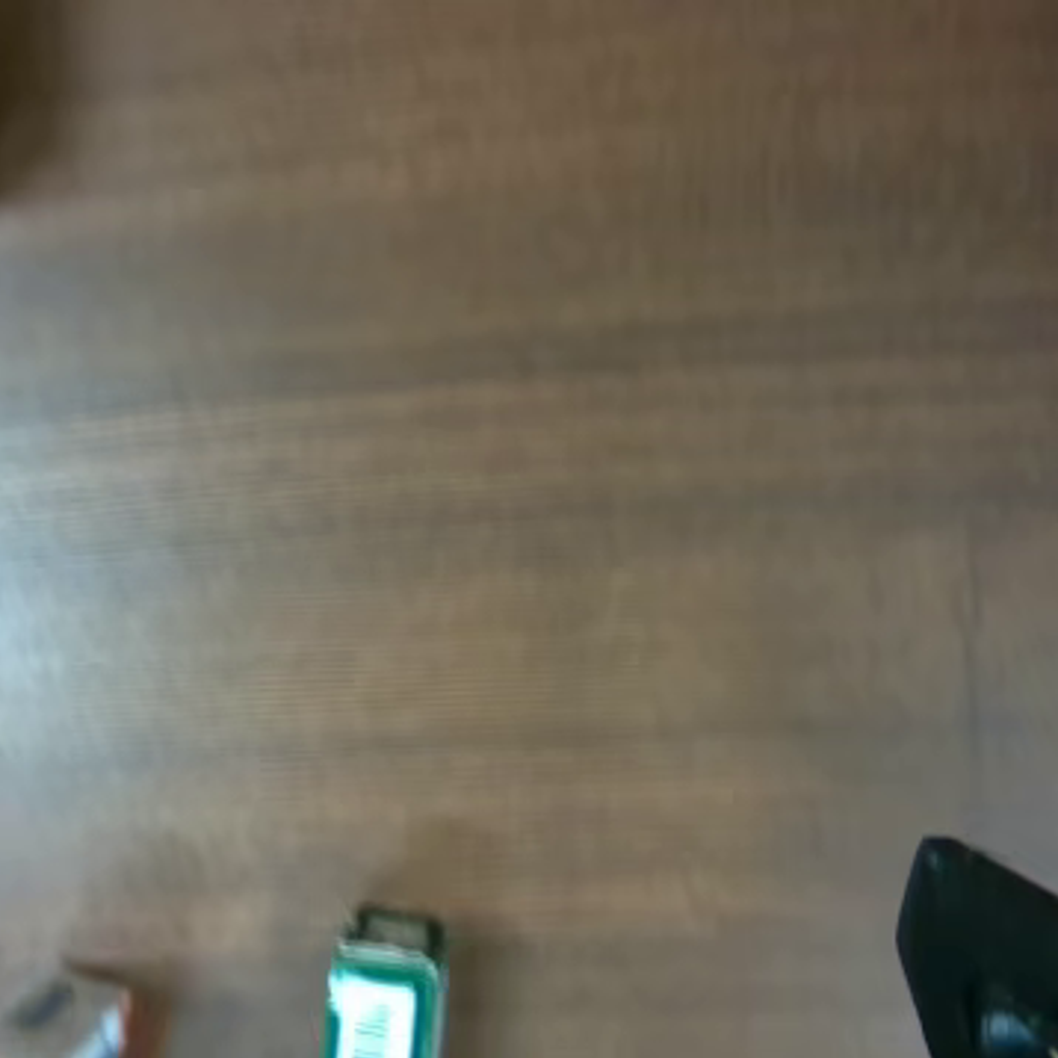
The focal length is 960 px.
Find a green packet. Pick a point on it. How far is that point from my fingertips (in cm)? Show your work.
Where the fingertips would meet: pixel (437, 881), depth: about 9.5 cm
Green packet: pixel (385, 958), depth: about 23.1 cm
Ahead = object depth - fingertip depth = 23.1 - 9.5 = 13.6 cm
Right of the fingertips: about -1.3 cm
Down from the fingertips: about 6.9 cm
Total distance = sqrt(ahead^2 + right^2 + down^2) = sqrt(13.6^2 + (-1.3)^2 + 6.9^2) = 15.3 cm
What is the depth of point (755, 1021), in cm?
25.0
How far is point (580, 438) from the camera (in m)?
0.261
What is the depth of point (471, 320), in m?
0.265
